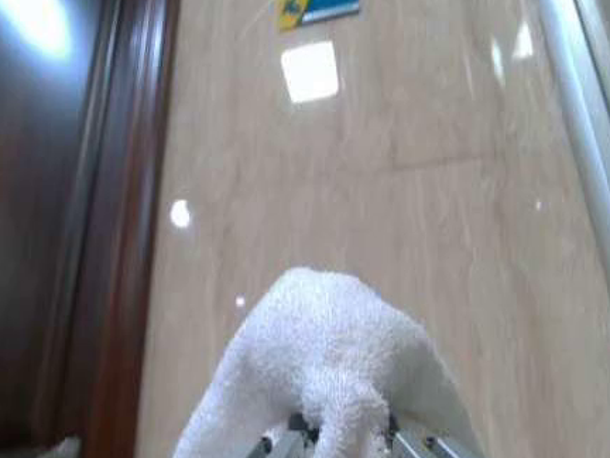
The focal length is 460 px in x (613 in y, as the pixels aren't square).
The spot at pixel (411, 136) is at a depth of 59 cm.
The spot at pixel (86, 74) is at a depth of 88 cm.
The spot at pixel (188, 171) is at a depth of 65 cm.
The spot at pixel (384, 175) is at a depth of 58 cm.
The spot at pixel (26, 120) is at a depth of 87 cm.
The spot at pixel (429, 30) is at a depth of 66 cm.
